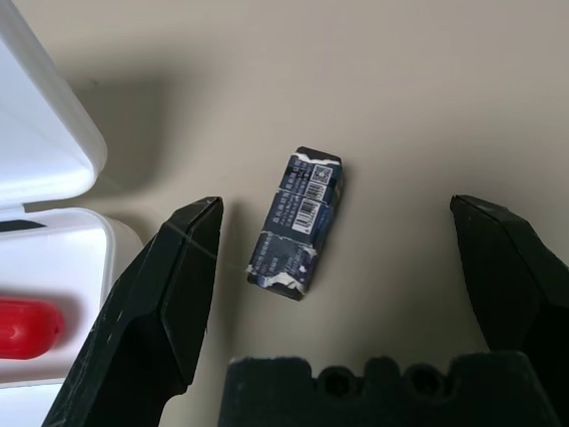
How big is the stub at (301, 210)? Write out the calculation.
Actual size ~ 4.5 cm
Endpoints: (273, 291), (322, 152)
Size in the image = sqrt((322 - 273)**2 + (291 - 152)**2) = 147 px
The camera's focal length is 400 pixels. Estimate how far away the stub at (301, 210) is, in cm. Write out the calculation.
Depth = focal length * actual size / size in the image = 400 * 4.5 / 147 = 12.2 cm
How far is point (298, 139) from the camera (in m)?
0.136
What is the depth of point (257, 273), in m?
0.114
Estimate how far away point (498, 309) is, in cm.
9.3
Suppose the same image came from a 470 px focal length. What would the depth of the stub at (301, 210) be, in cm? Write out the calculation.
Depth = focal length * actual size / size in the image = 470 * 4.5 / 147 = 14.4 cm
